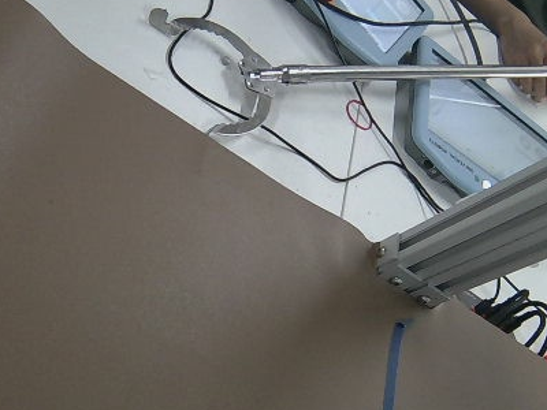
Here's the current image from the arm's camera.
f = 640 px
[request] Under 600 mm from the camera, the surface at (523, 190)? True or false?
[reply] True.
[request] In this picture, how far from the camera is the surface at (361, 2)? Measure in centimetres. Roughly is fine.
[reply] Roughly 86 cm from the viewpoint.
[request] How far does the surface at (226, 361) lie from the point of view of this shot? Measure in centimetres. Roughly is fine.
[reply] I'd say 39 cm.
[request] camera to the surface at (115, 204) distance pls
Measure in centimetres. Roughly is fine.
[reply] Close to 39 cm.
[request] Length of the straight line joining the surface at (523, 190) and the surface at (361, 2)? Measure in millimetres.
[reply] They're about 496 mm apart.
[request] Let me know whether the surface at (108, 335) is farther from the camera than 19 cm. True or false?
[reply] True.
